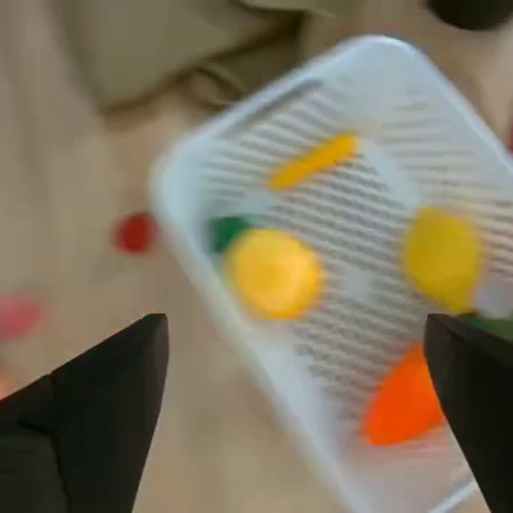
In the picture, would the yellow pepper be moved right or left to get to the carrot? left
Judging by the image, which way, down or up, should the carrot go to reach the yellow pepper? down
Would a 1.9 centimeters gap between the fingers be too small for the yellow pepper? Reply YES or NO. YES
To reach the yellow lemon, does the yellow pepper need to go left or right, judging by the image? left
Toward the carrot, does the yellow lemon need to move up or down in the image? up
